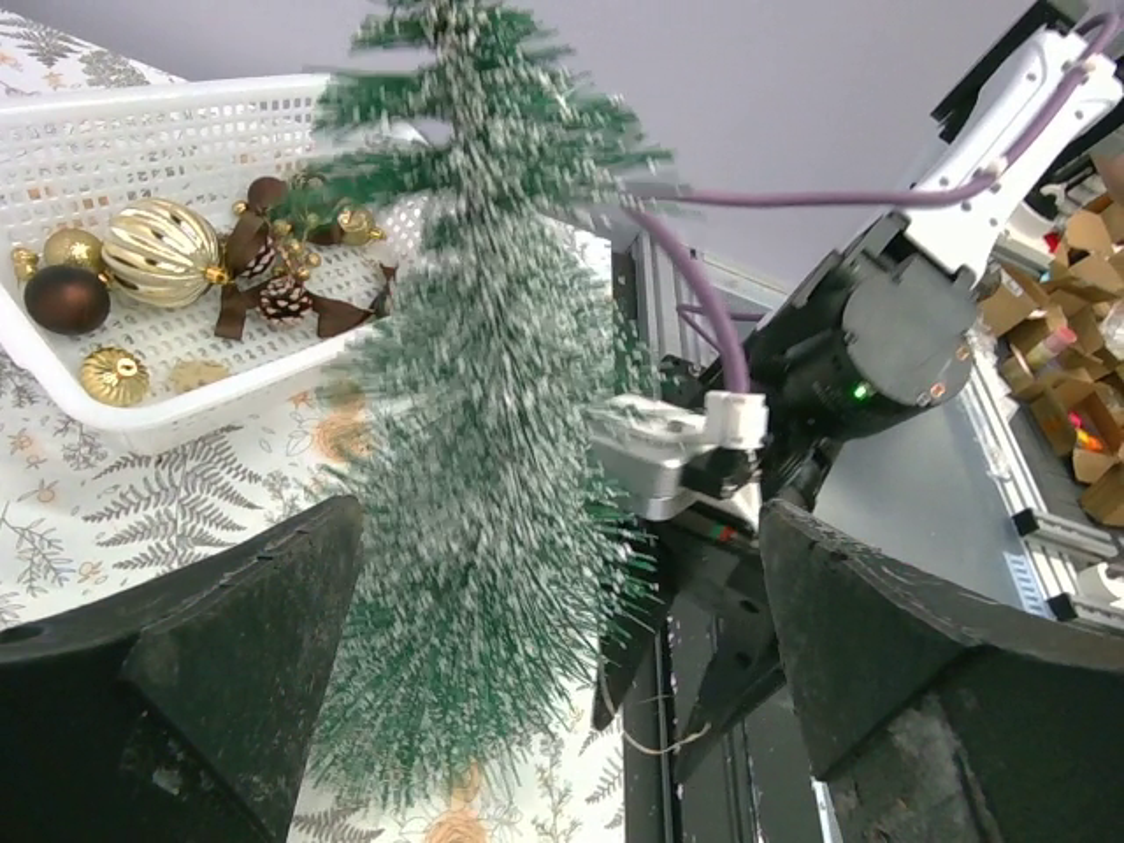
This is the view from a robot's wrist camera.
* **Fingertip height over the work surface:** 34 centimetres
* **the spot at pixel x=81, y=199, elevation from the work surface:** 4 centimetres
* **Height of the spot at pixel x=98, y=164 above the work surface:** 6 centimetres
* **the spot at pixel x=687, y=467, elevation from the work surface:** 30 centimetres
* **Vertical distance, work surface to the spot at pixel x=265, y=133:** 7 centimetres
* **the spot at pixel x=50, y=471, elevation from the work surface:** 0 centimetres
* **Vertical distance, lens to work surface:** 46 centimetres
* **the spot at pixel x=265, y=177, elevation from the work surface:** 4 centimetres
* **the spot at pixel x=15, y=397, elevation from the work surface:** 0 centimetres
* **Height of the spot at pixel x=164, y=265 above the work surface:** 6 centimetres
